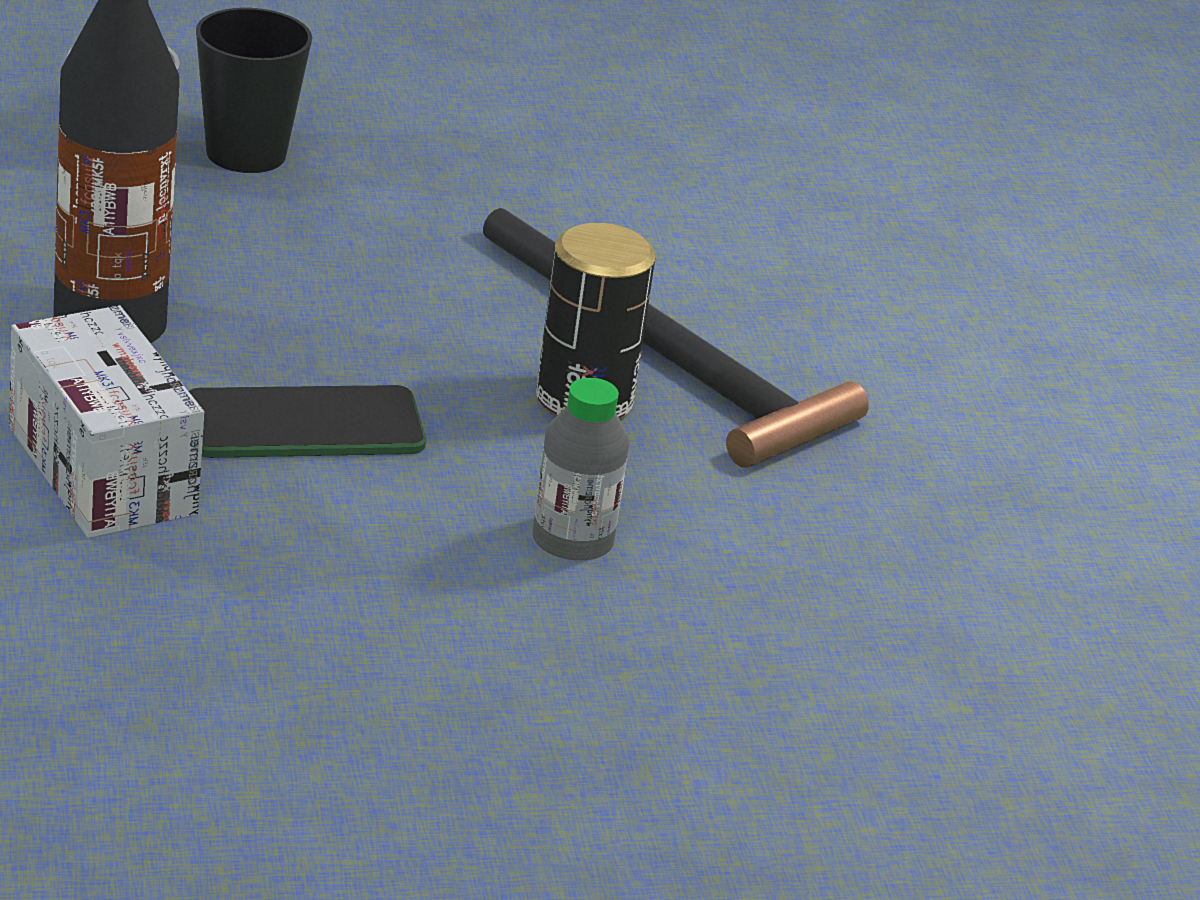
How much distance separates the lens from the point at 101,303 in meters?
2.063

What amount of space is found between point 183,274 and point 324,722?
49.8 cm

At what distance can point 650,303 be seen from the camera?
222.1cm

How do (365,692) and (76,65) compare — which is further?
(76,65)

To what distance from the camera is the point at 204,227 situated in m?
2.234

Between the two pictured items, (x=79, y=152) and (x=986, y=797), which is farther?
(x=79, y=152)

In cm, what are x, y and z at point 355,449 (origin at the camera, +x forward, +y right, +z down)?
(201.1, -15.7, 0.0)

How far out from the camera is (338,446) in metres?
2.008

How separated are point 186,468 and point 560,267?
0.285 meters

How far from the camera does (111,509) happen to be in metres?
1.901

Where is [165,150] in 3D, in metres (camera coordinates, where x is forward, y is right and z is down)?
(2.022, -0.281, -0.194)

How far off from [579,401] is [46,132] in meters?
0.616

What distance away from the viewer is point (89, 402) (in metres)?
1.889

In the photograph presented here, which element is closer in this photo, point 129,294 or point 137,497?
point 137,497

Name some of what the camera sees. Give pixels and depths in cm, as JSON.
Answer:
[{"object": "box", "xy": [105, 420], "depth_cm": 187.5}, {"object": "bottle", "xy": [582, 474], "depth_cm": 191.2}]

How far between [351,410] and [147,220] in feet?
0.596

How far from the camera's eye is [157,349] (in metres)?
2.092

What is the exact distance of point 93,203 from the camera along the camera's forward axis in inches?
79.63
